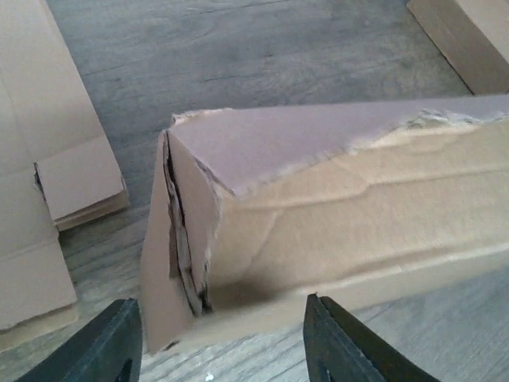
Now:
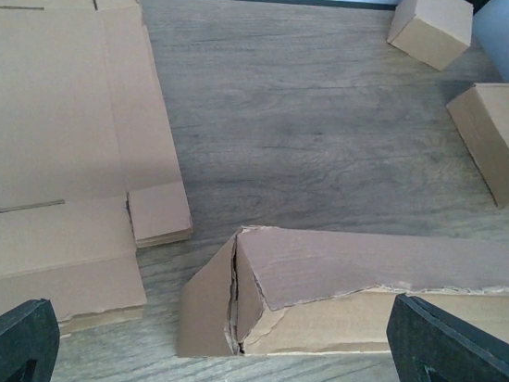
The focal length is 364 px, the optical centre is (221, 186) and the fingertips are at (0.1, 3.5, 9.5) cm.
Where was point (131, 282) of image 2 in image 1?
[54, 277]
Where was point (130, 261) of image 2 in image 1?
[52, 249]
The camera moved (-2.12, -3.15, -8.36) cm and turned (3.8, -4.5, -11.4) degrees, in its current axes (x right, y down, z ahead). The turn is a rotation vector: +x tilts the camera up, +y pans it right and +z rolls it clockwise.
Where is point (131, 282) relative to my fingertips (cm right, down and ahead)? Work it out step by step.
Same point in image 1: (54, 277)
Lens distortion: small
With the camera's turn undone = (54, 277) rotated by (-3.8, 4.5, 11.4) degrees = (68, 268)
Shift in x = 68 − 131 = -63 px
Pixels from centre = 68 − 221 = -153 px
Depth = (focal length × move right − pixels from centre × move ahead) ÷ shift = (364 × (-2.12) − (-153) × (-8.36)) ÷ (-63) = (-771.68 − 1279.08) ÷ (-63) = -2050.76 ÷ (-63) = 32.6 cm
Right of the camera = (x − centre x) × depth ÷ focal length = (131 − 221) × 32.6 ÷ 364 = -8.1 cm
Down from the camera = (y − centre y) × depth ÷ focal length = (282 − 186) × 32.6 ÷ 364 = 8.6 cm
Offset = (right, down, depth) − fingertips = (-8.1, 8.6, 32.6) − (0.1, 3.5, 9.5) = (-8.2, 5.1, 23.1) cm
Between the fingers? no
